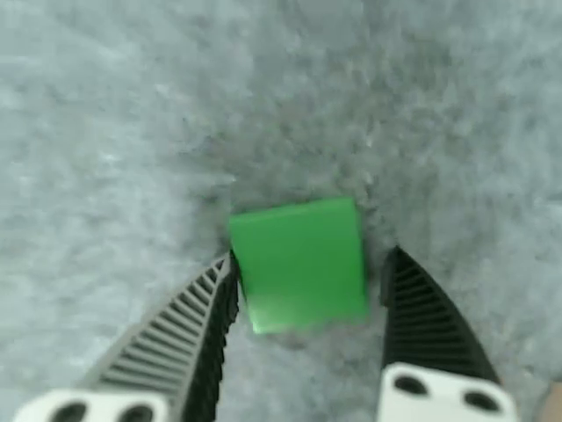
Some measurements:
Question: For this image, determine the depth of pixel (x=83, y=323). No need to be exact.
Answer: 0.11 metres

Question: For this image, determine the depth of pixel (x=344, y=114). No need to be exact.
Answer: 0.10 metres

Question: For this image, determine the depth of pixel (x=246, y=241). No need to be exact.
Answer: 0.11 metres

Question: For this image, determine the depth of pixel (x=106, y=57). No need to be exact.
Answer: 0.10 metres

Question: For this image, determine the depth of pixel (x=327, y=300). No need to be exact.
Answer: 0.11 metres

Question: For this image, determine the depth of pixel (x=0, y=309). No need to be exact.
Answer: 0.11 metres

